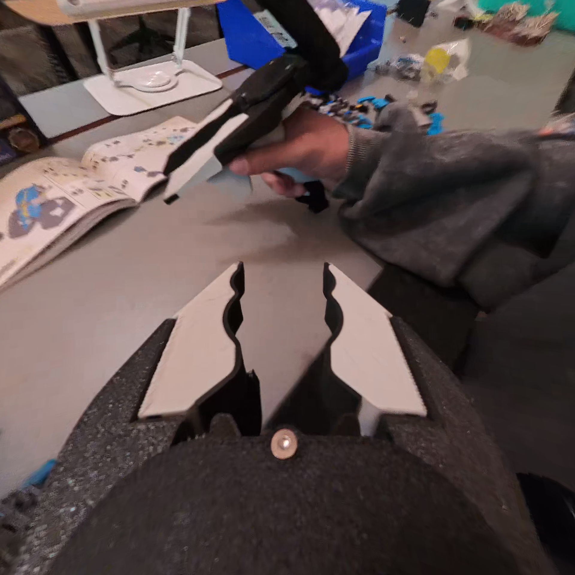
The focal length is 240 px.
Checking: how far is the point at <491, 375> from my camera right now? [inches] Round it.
Around 8in.

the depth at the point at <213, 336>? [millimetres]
It's 83mm away.

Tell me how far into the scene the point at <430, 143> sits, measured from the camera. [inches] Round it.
Maybe 9in.

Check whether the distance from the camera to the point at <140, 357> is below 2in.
no

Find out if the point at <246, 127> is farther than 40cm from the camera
no

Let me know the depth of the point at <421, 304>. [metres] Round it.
It's about 0.23m away.

